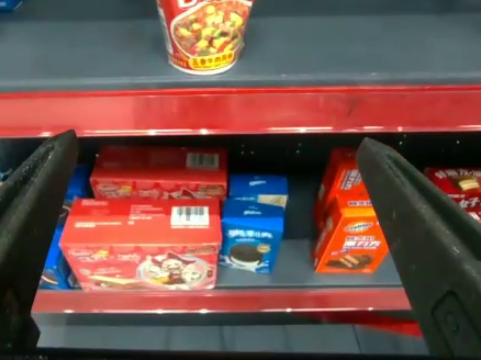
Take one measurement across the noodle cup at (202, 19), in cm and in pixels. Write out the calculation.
Actual span ~ 7.2 cm
Endpoints: (160, 19), (246, 19)
Apparent span = 246 - 160 = 86 px
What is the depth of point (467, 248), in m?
0.08
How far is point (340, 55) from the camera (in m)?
0.34
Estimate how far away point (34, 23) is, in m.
0.41
